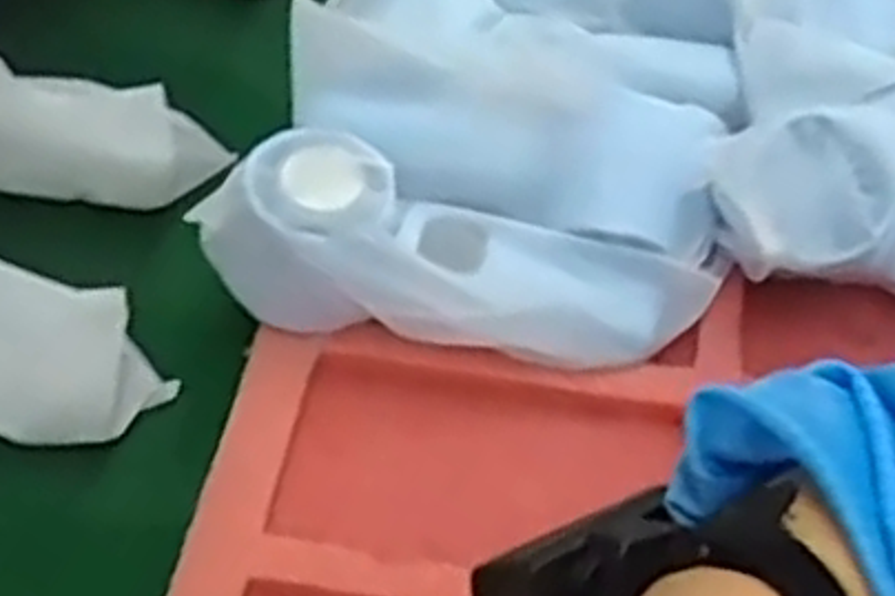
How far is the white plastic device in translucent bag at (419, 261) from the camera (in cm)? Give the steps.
Endpoints: (216, 188), (660, 350)
Real span ≈ 16.8 cm
Span in pixels = √((660 − 216)² + (350 − 188)²) = 473 px
Focal length ≈ 1290 px
Distance = focal length × real span ÷ span in pixels = 1290 × 16.8 ÷ 473 = 45.8 cm
